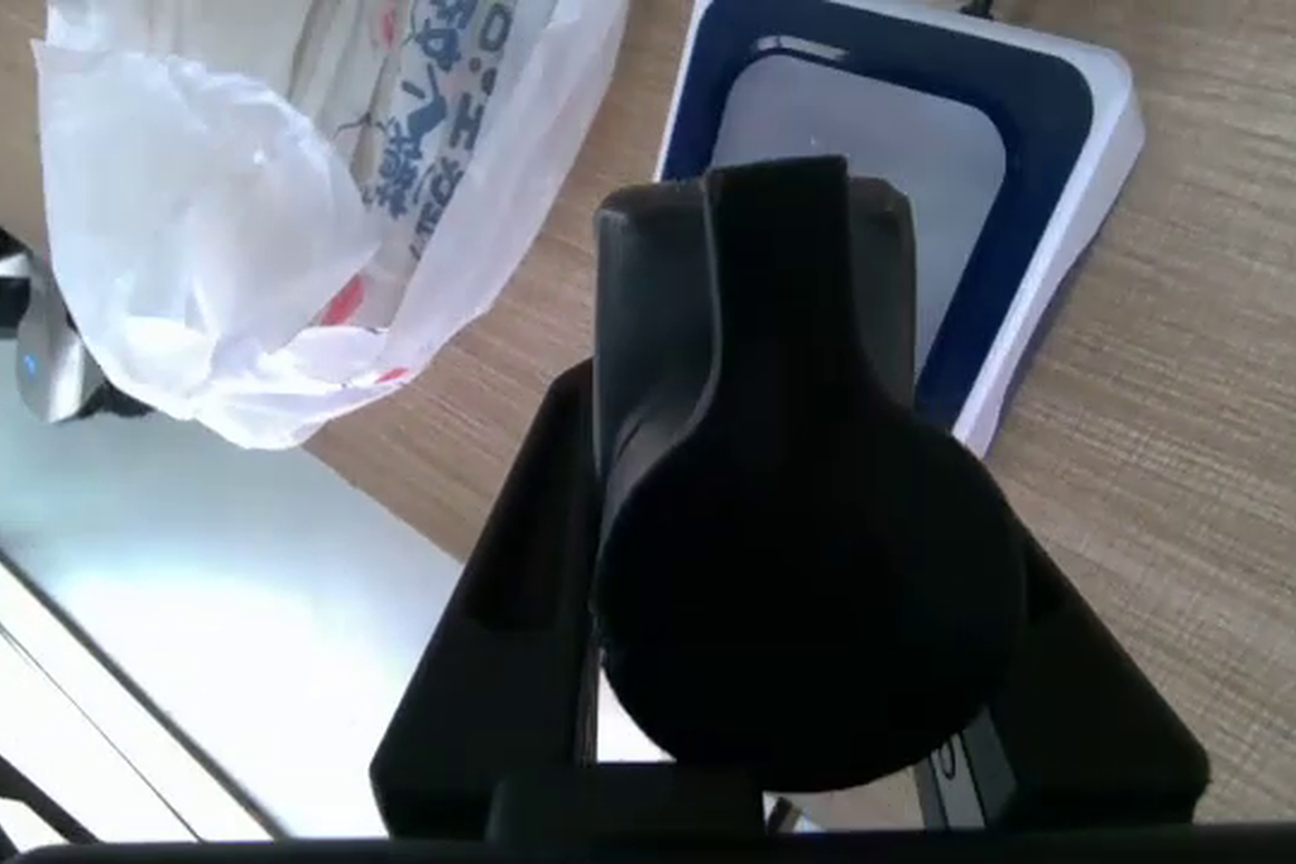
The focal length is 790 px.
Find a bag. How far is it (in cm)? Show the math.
Pixel: (308, 152)
Opposite edges: (49, 224), (541, 224)
Apparent size = 541 - 49 = 492 px
Physical size: about 16.5 cm
Distance from the camera = focal length * physical size / apparent size = 790 * 16.5 / 492 = 26.5 cm
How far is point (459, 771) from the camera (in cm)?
6.8
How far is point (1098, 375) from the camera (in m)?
0.199
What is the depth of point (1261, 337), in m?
0.181
